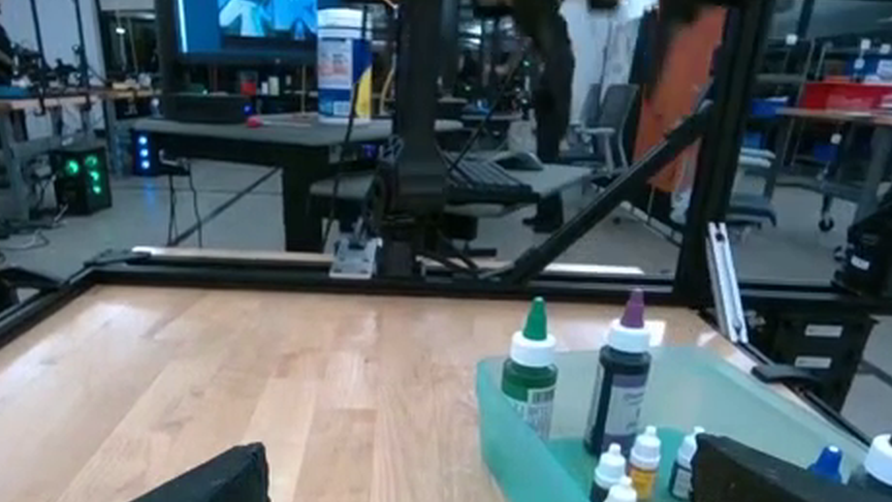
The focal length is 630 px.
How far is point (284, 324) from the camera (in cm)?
66.1
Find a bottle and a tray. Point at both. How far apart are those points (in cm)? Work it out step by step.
Bottle: pixel (625, 359), depth ≈ 40.7 cm
Tray: pixel (706, 396), depth ≈ 47.6 cm
Offset across the image ≈ 9.0 cm
Depth offset = 47.6 − 40.7 = 6.9 cm
Distance = √(offset across the image² + depth offset²) = √(9.0² + 6.9²) = 11.3 cm
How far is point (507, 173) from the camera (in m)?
1.153
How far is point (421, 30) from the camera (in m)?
0.649
